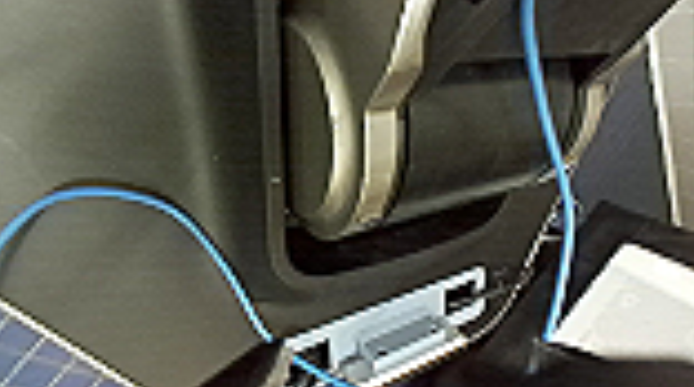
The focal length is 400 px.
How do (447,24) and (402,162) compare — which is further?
(402,162)

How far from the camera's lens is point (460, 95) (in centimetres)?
18.4

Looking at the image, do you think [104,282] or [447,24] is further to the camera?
[104,282]

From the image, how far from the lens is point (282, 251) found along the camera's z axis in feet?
0.744

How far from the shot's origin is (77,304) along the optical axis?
0.201 m

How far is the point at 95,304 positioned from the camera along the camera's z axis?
0.205 metres

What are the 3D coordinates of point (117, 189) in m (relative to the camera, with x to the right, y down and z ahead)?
(-0.115, -0.002, 0.196)

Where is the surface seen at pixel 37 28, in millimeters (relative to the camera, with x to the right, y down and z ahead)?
(-134, -72, 170)

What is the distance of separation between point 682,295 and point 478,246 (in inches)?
24.78

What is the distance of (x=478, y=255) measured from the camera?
1.197 feet

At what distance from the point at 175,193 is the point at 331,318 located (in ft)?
0.480

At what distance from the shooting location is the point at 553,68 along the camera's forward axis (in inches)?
8.36

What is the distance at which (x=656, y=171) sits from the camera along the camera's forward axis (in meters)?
1.376

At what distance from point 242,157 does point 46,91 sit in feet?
0.299

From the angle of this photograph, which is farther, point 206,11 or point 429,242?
point 429,242

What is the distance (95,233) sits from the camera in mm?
197

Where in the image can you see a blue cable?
(171, 211)

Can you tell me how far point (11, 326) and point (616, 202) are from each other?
4.975 ft
